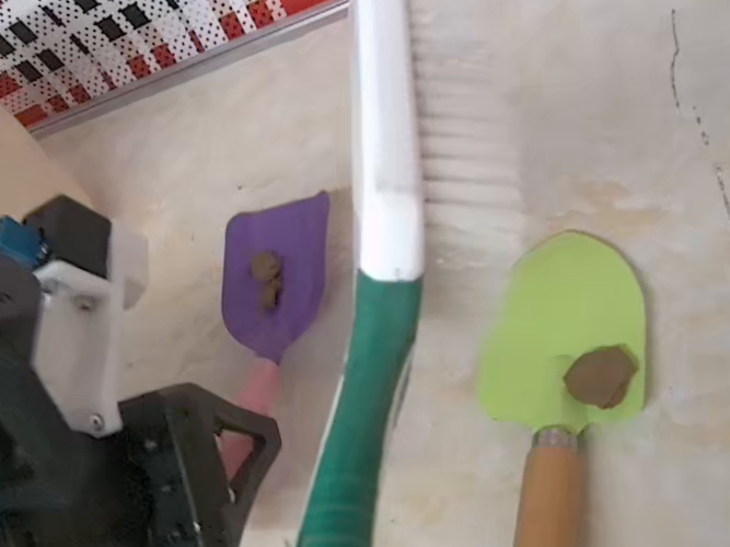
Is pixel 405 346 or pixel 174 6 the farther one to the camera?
pixel 174 6

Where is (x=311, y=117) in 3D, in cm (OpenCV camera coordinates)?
(-4.0, -10.1, 52.9)

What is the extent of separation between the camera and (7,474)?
194 millimetres

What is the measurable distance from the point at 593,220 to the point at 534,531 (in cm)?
16.0

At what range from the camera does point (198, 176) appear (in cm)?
55.7

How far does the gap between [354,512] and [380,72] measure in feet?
0.250

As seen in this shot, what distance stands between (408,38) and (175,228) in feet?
1.370

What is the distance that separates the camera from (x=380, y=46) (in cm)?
14.2

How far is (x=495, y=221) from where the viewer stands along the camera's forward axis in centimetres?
12.9

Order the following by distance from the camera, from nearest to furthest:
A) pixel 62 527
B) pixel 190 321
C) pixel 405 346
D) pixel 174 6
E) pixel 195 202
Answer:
pixel 405 346, pixel 62 527, pixel 190 321, pixel 195 202, pixel 174 6

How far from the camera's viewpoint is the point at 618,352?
327 mm

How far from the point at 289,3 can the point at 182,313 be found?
29.9 cm

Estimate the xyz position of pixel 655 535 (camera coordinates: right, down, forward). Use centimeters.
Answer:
(11.3, 9.7, 29.4)

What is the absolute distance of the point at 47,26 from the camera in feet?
2.236

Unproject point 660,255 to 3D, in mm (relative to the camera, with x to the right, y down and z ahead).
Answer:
(136, -7, 356)

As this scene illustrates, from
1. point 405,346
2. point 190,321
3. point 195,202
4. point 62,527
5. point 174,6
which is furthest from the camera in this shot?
point 174,6

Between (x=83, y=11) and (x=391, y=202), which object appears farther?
(x=83, y=11)

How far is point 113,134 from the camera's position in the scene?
25.43 inches

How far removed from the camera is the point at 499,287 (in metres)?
0.135

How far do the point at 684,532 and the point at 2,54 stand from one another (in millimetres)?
700

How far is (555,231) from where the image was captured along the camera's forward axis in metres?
0.389

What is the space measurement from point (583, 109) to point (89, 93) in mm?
526

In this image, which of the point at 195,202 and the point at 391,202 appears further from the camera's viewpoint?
the point at 195,202
